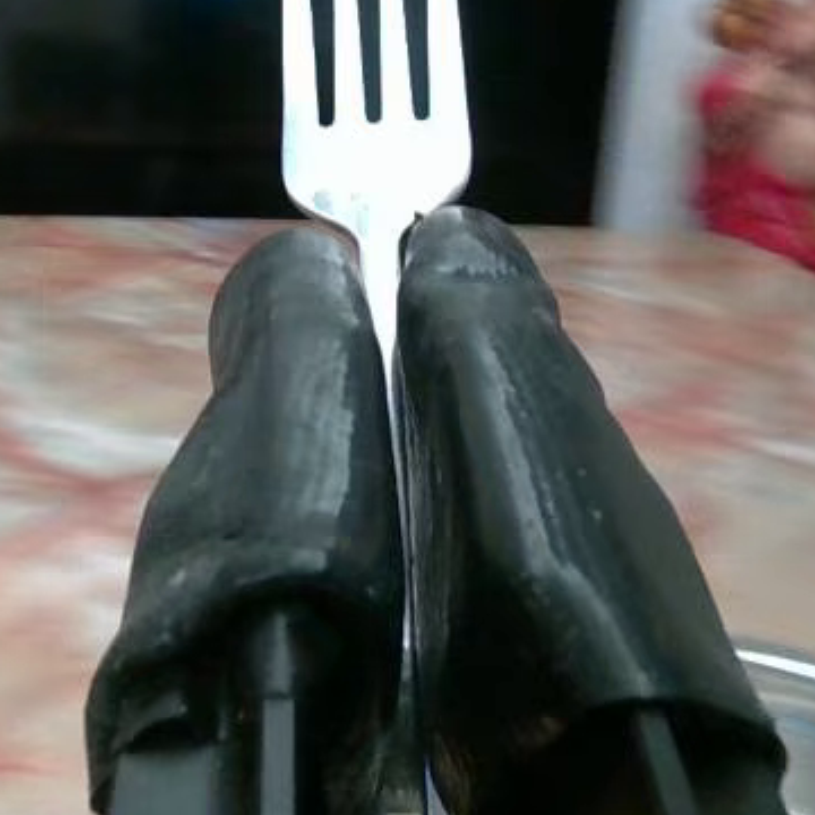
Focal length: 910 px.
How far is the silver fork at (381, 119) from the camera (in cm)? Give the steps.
Physical size ~ 2.3 cm
Edge pixels: (284, 119), (467, 119)
Size in pixels = 467 - 284 = 183 px
Depth = focal length * physical size / size in pixels = 910 * 2.3 / 183 = 11.4 cm
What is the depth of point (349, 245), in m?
0.101
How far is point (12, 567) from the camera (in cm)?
32.9
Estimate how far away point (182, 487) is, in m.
0.071
